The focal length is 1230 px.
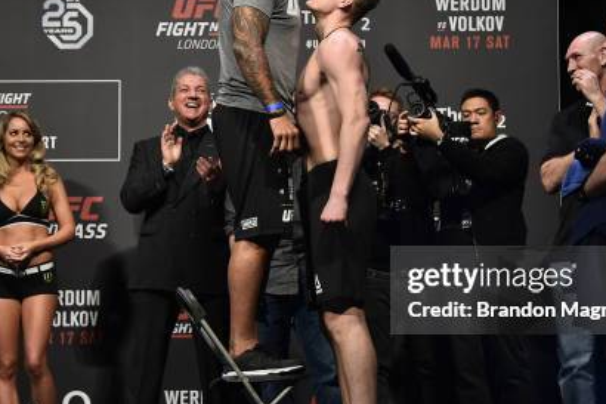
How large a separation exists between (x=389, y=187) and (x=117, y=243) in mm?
1471

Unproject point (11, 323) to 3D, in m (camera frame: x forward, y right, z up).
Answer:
(5.45, -1.29, -0.54)

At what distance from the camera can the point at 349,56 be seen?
3.94 metres

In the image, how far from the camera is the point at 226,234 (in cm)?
533

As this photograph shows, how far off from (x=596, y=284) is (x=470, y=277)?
0.49 metres

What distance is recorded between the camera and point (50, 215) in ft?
18.5

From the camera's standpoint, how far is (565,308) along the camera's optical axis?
4640mm

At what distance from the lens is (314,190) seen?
3.99 metres

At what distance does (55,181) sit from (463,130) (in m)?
1.89

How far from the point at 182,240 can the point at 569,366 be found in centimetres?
168

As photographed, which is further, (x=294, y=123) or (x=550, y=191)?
(x=550, y=191)

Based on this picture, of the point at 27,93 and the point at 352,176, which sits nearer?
the point at 352,176

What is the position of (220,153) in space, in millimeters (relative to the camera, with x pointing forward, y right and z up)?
(4016, -269, 160)

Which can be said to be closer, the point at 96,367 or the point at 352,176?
the point at 352,176

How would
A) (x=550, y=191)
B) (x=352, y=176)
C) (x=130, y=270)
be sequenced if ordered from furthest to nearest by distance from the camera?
(x=130, y=270)
(x=550, y=191)
(x=352, y=176)

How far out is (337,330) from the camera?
3.89m

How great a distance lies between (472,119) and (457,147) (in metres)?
0.47

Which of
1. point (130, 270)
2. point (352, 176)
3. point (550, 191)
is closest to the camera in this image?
point (352, 176)

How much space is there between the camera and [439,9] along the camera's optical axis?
19.4 ft

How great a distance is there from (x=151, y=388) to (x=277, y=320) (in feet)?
1.97

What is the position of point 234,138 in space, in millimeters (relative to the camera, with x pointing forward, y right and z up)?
(3964, -222, 206)

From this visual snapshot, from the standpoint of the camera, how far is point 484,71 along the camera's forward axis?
5881mm

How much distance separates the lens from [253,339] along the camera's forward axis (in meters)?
4.00
